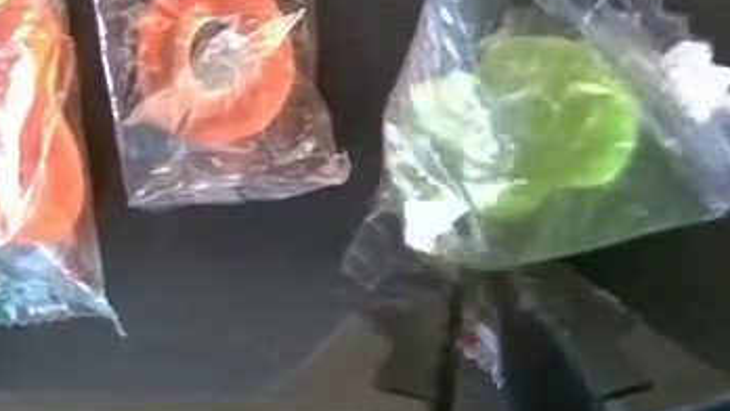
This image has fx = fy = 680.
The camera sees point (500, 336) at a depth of 9.5 centimetres.
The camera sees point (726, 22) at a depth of 9.3 centimetres.
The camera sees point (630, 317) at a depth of 7.5 centimetres.
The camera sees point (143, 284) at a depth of 12.5 centimetres.
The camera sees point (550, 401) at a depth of 7.4 centimetres.
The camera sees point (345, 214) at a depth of 11.3 centimetres.
